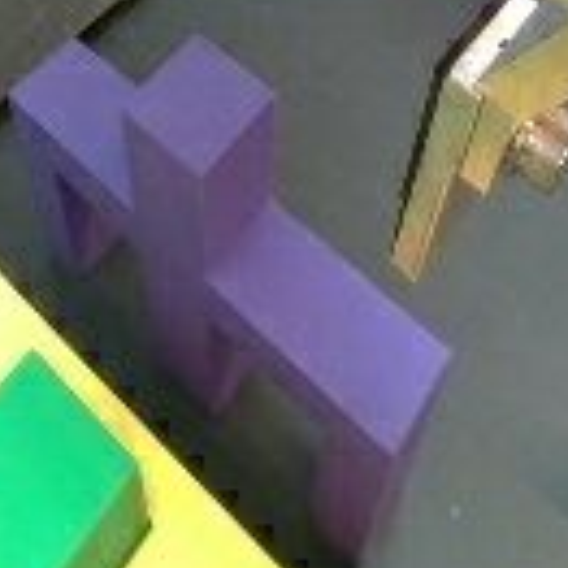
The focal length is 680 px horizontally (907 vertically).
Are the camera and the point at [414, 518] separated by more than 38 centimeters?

no

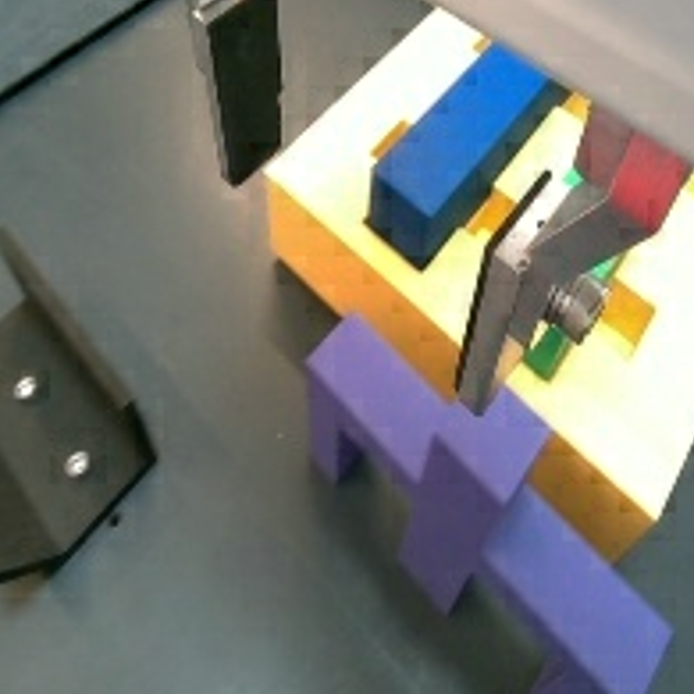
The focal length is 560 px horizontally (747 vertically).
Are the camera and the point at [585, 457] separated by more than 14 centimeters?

yes

